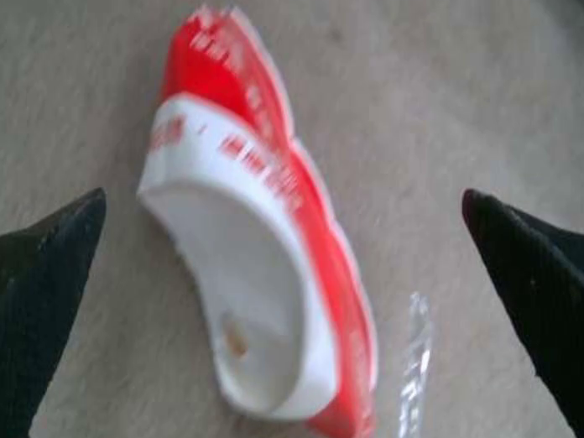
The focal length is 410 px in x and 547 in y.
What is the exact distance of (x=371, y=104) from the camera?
27.3cm

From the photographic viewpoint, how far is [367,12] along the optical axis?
28.2 centimetres

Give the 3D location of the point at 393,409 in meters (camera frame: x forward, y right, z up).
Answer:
(0.254, 0.059, -0.085)

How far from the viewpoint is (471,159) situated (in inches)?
13.04

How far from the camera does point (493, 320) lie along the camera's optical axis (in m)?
0.320

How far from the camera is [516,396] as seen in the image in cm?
32.2

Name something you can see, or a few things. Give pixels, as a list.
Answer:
- cup (248,260)
- clear plastic strip (414,361)

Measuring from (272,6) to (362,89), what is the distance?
0.241ft

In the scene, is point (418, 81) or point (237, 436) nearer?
point (237, 436)

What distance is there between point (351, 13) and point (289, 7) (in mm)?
52

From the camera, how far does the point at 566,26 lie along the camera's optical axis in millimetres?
464

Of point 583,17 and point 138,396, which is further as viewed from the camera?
point 583,17

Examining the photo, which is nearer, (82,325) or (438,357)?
(82,325)

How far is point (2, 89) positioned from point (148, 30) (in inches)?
2.61

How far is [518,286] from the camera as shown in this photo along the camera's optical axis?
0.105 meters

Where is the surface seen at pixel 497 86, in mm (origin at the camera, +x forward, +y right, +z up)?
(365, 174, 86)

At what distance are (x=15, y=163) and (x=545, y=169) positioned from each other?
1.369ft

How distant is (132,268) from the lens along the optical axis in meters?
0.172
